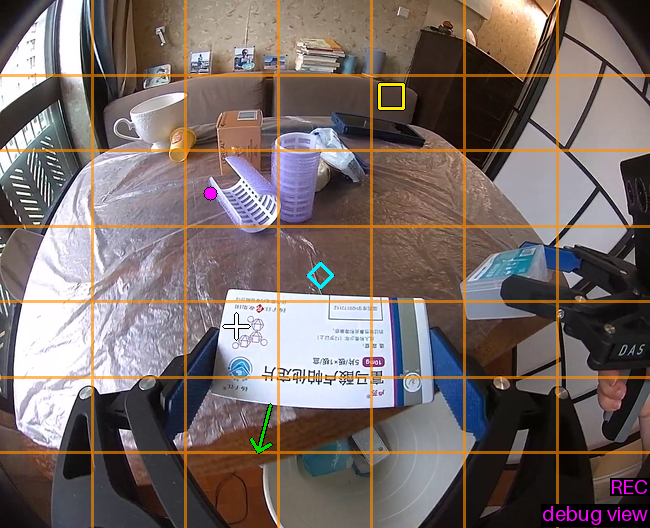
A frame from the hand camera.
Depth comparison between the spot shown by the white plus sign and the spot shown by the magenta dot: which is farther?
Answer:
The spot shown by the magenta dot.
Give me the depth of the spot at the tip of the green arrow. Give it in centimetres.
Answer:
About 10.8 centimeters.
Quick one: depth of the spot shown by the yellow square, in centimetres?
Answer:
About 124.6 centimeters.
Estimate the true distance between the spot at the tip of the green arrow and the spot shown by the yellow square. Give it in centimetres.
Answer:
About 168.4 centimeters.
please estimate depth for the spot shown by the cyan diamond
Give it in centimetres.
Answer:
About 18.5 centimeters.
